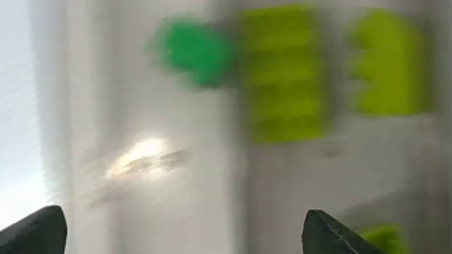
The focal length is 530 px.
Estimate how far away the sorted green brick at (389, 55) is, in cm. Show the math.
Physical size ≈ 4.4 cm
Edges: (388, 12), (392, 115)
Size in pixels = √((392 - 388)² + (115 - 12)²) = 103 px
Distance = focal length × physical size / size in pixels = 530 × 4.4 / 103 = 22.6 cm
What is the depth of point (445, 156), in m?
0.252
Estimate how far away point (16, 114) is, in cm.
29.2
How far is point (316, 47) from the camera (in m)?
0.250
